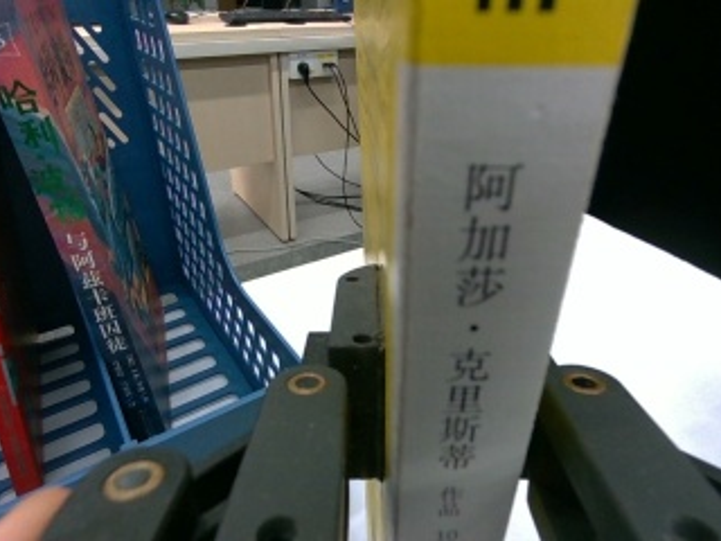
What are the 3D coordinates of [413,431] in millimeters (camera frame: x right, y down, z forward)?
(7, 21, 63)

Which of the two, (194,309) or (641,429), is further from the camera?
(194,309)

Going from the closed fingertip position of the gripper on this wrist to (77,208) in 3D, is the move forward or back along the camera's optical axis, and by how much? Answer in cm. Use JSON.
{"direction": "forward", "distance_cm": 9.8}

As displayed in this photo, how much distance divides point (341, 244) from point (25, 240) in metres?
1.541

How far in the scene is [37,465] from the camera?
0.875ft

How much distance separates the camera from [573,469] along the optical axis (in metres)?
0.061

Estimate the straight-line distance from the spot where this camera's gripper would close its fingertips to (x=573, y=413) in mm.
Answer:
51

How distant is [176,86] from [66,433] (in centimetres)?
22.7

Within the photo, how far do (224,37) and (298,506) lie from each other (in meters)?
1.621

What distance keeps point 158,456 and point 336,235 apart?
1.906m

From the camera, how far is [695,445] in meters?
0.313

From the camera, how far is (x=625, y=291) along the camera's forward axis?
18.19 inches

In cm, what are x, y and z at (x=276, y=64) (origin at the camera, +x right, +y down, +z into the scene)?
(-26.3, -64.6, 153.6)

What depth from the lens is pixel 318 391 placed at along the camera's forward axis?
0.071m

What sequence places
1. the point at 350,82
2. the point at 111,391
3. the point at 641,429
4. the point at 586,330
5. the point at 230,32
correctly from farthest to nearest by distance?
the point at 350,82 > the point at 230,32 > the point at 586,330 > the point at 111,391 > the point at 641,429

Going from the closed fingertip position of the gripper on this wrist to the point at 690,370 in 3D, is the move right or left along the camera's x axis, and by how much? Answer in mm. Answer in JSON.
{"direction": "right", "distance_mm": 246}

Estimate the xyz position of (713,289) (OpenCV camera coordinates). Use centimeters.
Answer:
(35.0, 1.9, 47.0)

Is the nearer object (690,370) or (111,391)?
(111,391)

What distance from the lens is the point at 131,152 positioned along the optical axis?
381 millimetres

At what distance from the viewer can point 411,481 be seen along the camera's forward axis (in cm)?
6.7

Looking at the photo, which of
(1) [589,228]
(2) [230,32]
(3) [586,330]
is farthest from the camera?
(2) [230,32]

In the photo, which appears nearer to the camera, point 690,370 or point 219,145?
point 690,370

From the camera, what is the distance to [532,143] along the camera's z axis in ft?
0.143

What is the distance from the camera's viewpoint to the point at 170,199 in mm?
397

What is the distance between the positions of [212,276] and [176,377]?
0.260 feet

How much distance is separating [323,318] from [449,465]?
1.169ft

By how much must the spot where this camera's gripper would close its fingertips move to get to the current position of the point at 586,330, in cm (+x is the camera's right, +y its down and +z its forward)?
(18.1, 4.4, 29.9)
